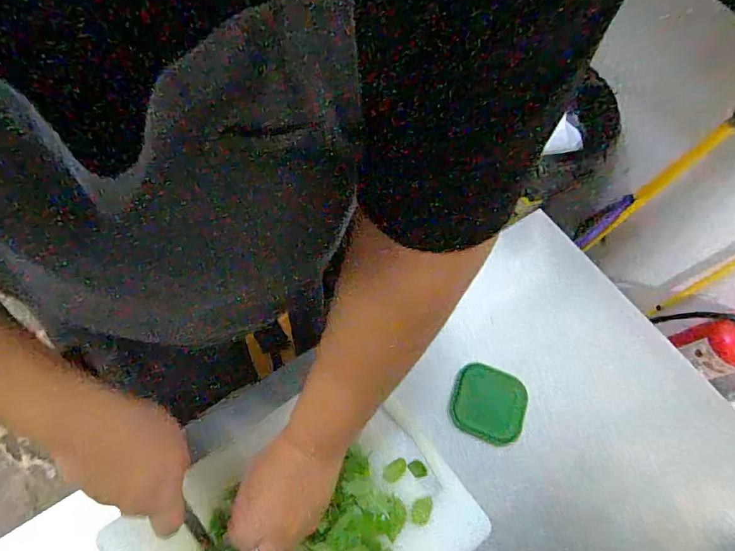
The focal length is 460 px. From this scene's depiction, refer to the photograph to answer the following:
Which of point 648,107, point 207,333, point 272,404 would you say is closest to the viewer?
point 207,333

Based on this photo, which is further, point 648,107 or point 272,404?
point 648,107

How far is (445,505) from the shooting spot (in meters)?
0.50

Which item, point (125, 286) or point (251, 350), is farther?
point (251, 350)

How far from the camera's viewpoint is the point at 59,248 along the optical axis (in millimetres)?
298

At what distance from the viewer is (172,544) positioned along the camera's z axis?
427 millimetres

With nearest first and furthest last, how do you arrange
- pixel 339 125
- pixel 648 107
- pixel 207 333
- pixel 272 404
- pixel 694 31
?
pixel 339 125
pixel 207 333
pixel 272 404
pixel 694 31
pixel 648 107

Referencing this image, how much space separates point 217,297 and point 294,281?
63mm

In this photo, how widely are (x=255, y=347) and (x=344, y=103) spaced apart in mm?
204

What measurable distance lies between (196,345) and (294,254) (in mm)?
114

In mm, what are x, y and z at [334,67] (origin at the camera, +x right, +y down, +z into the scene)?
(-22, -124, 285)

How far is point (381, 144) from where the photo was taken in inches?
11.74

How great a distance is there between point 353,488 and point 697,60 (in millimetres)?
1099

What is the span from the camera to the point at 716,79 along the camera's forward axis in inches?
39.09

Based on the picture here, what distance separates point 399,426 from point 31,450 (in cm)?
108.8

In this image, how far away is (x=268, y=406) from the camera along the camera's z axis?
1.355ft

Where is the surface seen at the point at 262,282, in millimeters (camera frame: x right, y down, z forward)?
(-83, 6, 355)

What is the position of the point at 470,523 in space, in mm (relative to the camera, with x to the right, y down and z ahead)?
(110, 270, 497)

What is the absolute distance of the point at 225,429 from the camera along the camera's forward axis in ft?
1.34

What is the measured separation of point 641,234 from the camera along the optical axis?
1475mm

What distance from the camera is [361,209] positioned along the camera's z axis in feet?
1.06

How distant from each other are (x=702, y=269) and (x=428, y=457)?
1.15m

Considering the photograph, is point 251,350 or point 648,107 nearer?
point 251,350
